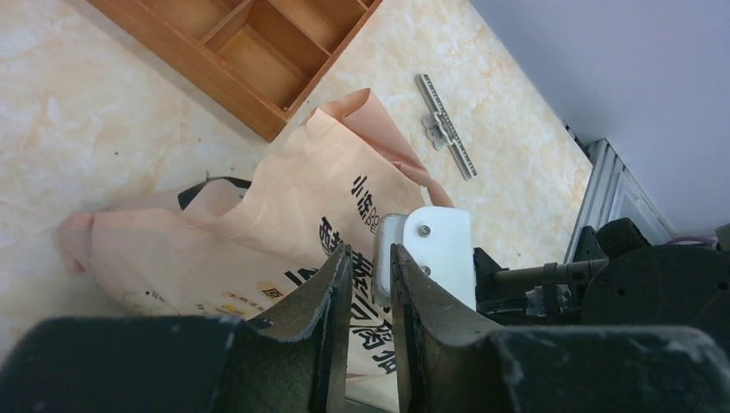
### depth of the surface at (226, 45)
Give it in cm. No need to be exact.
~35 cm.

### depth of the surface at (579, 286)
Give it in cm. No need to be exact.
~20 cm.

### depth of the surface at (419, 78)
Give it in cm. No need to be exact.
~47 cm.

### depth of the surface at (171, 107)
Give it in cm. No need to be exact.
~31 cm.

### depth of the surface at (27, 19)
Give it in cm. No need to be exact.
~27 cm.

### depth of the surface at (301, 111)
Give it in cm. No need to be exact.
~38 cm.

